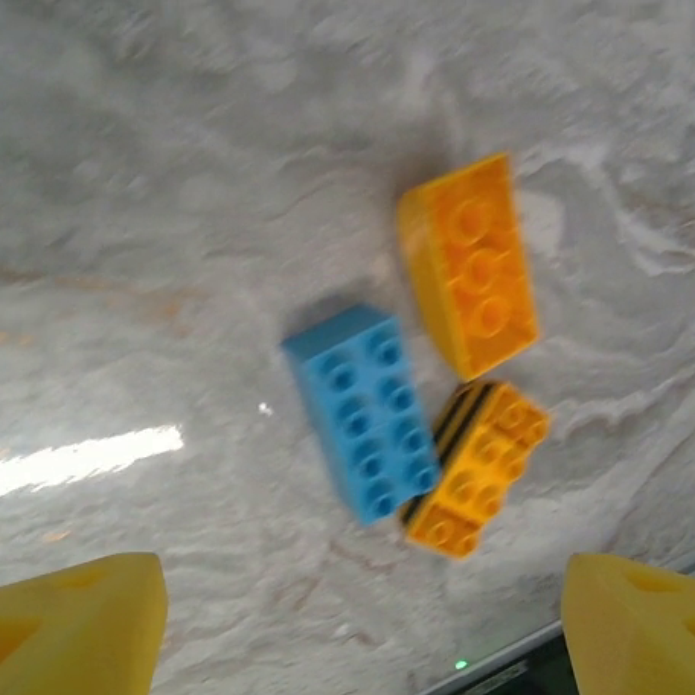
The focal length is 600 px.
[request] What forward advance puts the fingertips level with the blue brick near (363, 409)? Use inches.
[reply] Measured along the approach axis, the fingertips are short of the blue brick near (363, 409) by 3.3 inches.
